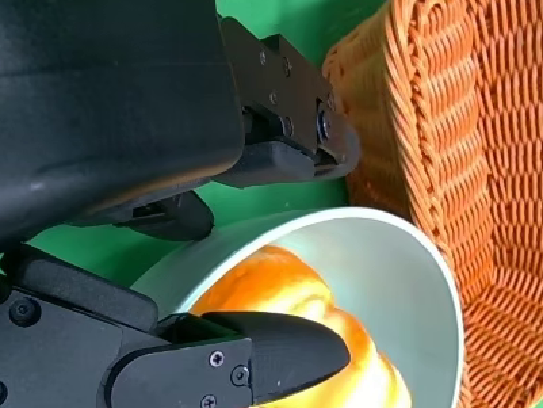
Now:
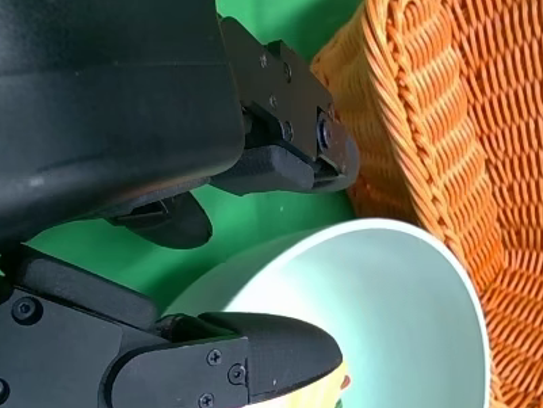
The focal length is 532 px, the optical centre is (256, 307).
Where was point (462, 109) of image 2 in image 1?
[472, 121]
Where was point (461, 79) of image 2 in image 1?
[475, 90]
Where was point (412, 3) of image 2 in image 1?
[438, 6]
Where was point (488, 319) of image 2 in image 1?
[468, 331]
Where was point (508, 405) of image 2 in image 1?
out of view
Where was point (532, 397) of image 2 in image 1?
out of view
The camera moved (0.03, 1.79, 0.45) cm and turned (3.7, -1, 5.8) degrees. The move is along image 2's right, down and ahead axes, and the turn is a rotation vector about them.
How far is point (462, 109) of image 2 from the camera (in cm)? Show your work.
In image 1: (472, 121)
Lens distortion: small
Corrected for the turn = (472, 121) rotated by (-3.7, 1, -5.8) degrees = (460, 137)
Shift in y = 137 - 109 = 28 px
Pixels from centre = 137 - 307 = -170 px
Depth = (focal length * move down - pixels from centre * move ahead) / shift = (532 * 1.79 - (-170) * 0.45) / 28 = (952.28 - (-76.5)) / 28 = 1028.78 / 28 = 36.7 cm
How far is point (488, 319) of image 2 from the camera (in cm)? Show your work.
In image 1: (468, 331)
Lens distortion: small
Corrected for the turn = (468, 331) rotated by (-3.7, 1, -5.8) degrees = (483, 343)
Shift in y = 343 - 319 = 24 px
Pixels from centre = 343 - 307 = 36 px
Depth = (focal length * move down - pixels from centre * move ahead) / shift = (532 * 1.79 - 36 * 0.45) / 24 = (952.28 - 16.2) / 24 = 936.08 / 24 = 39.0 cm
